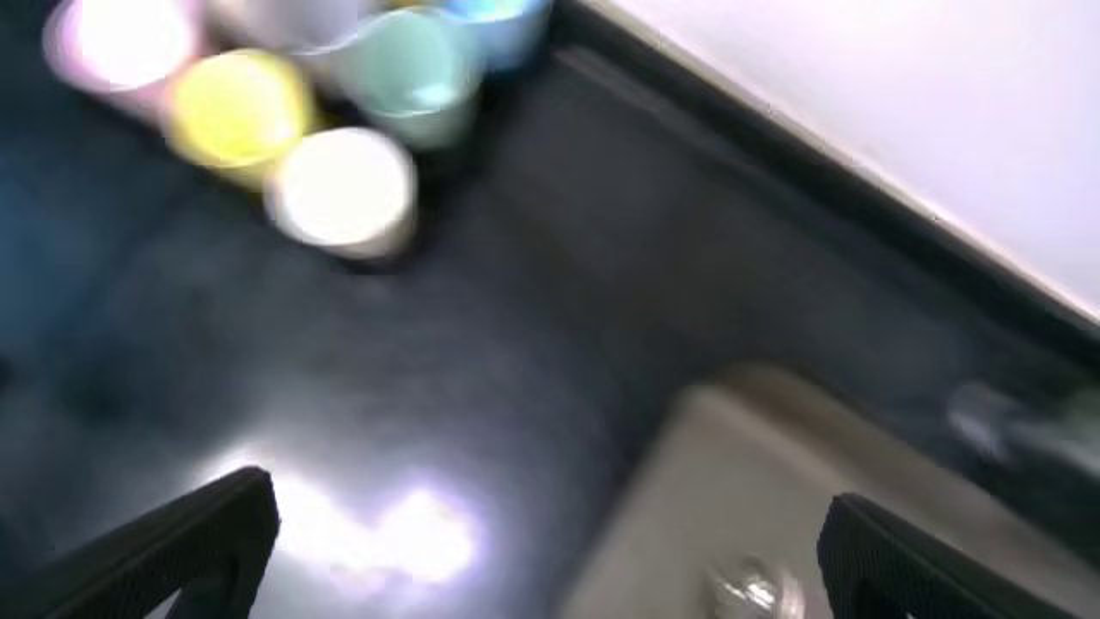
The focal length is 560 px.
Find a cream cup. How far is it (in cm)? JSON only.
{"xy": [348, 191], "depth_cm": 35.2}
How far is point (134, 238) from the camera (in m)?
0.423
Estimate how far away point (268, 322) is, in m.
0.421
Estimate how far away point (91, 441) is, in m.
0.400
